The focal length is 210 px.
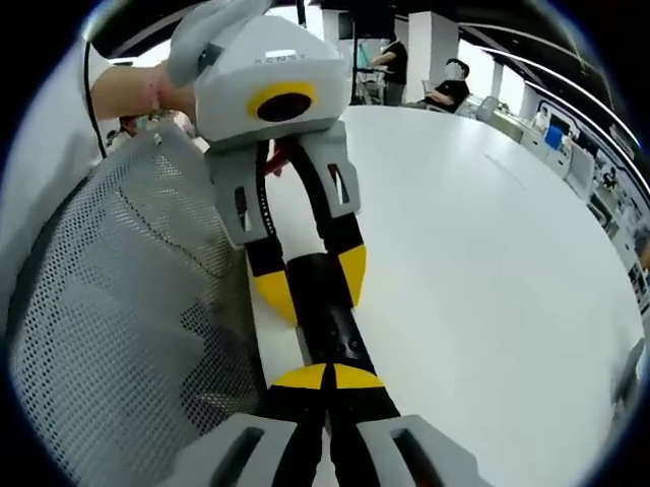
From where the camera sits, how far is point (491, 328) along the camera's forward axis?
14.5cm

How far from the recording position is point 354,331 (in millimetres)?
145

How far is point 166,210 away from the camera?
18.5 centimetres

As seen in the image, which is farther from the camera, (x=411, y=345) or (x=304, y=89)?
(x=411, y=345)

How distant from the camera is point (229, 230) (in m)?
0.12

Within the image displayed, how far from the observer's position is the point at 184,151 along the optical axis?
0.20 meters

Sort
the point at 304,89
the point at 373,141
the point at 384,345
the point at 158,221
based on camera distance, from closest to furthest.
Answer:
the point at 304,89, the point at 384,345, the point at 158,221, the point at 373,141

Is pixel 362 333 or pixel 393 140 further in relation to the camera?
pixel 393 140

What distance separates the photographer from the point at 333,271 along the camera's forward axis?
173 mm

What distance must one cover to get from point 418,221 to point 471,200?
0.12m

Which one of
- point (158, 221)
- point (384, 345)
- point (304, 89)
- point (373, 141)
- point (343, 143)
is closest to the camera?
point (304, 89)

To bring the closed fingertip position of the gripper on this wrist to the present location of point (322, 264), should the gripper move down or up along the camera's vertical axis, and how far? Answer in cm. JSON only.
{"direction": "up", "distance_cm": 5.3}

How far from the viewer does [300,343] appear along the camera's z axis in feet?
0.49

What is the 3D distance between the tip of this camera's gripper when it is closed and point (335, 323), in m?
0.02

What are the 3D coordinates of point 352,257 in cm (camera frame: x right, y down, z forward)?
(1.9, -0.3, 14.7)

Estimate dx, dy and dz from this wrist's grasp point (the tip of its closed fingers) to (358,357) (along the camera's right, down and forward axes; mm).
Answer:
(10, 9, 4)

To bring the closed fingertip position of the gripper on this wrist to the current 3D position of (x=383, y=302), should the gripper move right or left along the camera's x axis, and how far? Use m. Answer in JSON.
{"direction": "right", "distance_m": 0.036}

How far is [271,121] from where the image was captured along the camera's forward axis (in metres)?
0.08

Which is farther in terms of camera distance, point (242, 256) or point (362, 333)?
point (242, 256)

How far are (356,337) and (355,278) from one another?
4.2cm

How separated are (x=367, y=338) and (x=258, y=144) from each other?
15.3cm

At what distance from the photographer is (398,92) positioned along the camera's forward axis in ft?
5.86

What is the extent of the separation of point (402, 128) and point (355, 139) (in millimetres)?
182

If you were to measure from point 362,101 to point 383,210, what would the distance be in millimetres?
2233

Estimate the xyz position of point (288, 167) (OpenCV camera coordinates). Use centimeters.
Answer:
(-5.8, -14.7, 31.2)

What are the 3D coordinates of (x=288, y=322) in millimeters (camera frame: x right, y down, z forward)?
(-29, 48, 161)

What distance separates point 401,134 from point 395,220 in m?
0.34
